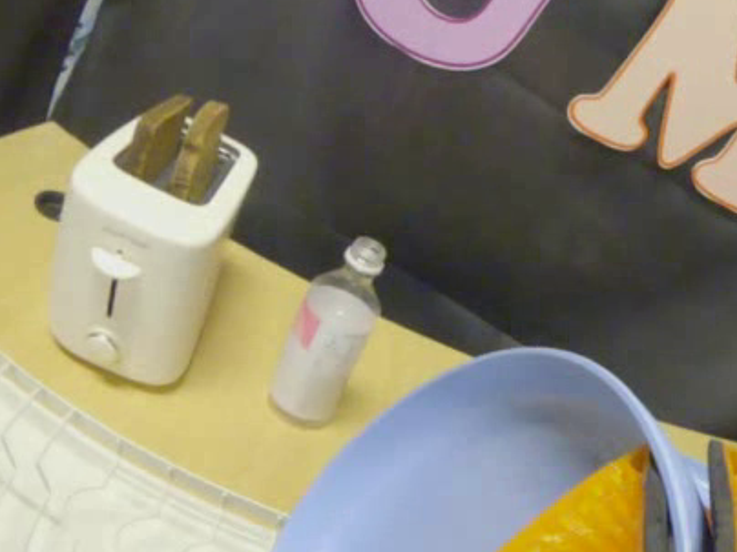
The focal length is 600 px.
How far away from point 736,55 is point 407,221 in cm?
53.3

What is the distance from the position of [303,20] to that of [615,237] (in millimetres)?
565

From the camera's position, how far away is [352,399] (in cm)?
59.9

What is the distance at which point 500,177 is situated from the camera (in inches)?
30.68

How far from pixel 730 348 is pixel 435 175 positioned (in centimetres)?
54.4

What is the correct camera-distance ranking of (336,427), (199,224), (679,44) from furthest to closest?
1. (679,44)
2. (336,427)
3. (199,224)

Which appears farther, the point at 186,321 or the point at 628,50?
the point at 628,50

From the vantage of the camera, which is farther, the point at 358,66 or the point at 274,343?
the point at 358,66

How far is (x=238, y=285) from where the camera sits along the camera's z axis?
0.683m

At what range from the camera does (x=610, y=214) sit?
2.520 ft

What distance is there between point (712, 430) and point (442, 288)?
50.4 centimetres

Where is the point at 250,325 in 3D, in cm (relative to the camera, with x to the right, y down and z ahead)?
(-13.2, 5.9, 63.4)

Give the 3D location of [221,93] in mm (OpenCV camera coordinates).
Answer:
(-240, -275, 825)

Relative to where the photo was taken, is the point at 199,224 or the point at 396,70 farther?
the point at 396,70

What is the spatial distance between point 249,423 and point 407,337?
289mm

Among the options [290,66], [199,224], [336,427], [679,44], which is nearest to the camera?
[199,224]

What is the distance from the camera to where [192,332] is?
19.91 inches

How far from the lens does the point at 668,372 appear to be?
82.6 cm

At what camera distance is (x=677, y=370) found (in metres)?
0.821

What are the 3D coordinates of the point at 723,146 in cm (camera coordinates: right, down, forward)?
(47.9, -20.8, 69.6)

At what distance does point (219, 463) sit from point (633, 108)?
27.10 inches

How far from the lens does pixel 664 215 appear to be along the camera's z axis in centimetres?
75.3

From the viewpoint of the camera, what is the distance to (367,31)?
2.452ft
